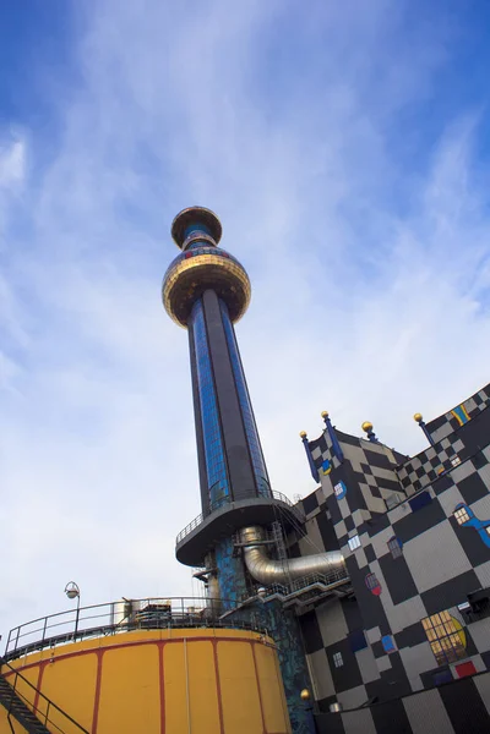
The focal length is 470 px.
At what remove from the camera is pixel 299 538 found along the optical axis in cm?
4025

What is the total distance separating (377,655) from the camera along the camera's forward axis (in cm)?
2614

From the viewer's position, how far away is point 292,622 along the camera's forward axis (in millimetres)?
35375

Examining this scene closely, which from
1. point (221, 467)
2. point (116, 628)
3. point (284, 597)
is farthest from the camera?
point (221, 467)

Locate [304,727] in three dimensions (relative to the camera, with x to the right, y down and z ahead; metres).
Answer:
(3.83, 23.28, 30.23)

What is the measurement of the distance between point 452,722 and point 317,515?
2043 centimetres

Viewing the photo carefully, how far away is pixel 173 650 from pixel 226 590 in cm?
1962

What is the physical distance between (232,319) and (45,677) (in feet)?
179

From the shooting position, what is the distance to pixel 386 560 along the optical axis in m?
27.3

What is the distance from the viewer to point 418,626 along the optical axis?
2447 centimetres

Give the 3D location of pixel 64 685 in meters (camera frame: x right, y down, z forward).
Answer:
(-6.77, 11.96, 17.56)

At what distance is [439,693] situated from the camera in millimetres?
19672

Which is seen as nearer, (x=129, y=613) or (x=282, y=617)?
(x=129, y=613)

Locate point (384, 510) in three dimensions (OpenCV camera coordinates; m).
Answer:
(9.89, 10.23, 33.31)

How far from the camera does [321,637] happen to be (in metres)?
34.2

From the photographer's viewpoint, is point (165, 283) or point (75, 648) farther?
point (165, 283)

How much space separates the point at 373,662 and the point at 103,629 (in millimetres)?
19010

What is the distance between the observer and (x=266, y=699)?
795 inches

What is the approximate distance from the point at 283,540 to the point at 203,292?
112ft

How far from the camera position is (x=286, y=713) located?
21500 millimetres

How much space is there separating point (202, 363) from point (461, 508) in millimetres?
34082

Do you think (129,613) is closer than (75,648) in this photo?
No

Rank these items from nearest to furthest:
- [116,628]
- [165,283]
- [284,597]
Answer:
[116,628] → [284,597] → [165,283]
